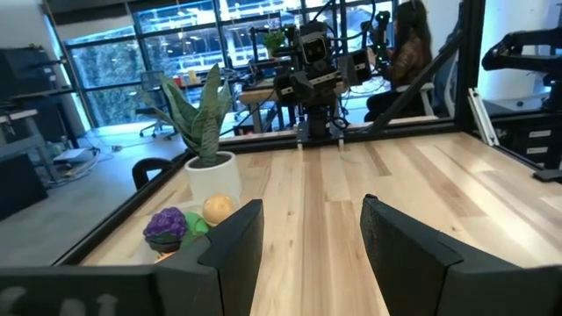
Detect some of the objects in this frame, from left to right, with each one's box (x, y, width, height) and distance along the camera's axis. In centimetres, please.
1. wooden desk: [83, 133, 479, 183], 35.1 cm
2. black office chair: [132, 158, 42, 32], 68.4 cm
3. small green plant: [138, 64, 94, 104], 49.0 cm
4. potted snake plant: [139, 64, 102, 143], 49.7 cm
5. purple toy grapes: [143, 207, 44, 36], 33.5 cm
6. green toy vegetable: [181, 212, 28, 35], 36.2 cm
7. orange toy fruit: [202, 194, 33, 33], 37.8 cm

